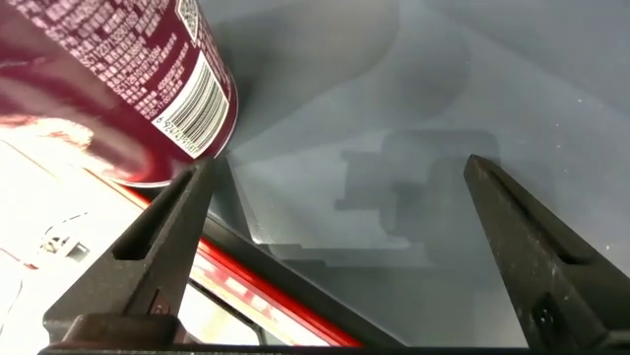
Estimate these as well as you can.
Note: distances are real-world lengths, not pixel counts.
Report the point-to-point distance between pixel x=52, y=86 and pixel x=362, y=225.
The distance from pixel x=52, y=86 to pixel x=362, y=225 is 10.4 cm.

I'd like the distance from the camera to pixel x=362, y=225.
In this image, the depth of pixel x=362, y=225 is roughly 13.0 cm.

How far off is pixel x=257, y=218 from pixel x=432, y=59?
Pixel x=432, y=59 and pixel x=257, y=218 sit about 10.7 cm from each other.

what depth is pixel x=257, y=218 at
In this image, the depth of pixel x=257, y=218 is roughly 12.8 cm.

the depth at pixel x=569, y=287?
In this image, the depth of pixel x=569, y=287 is roughly 7.1 cm.

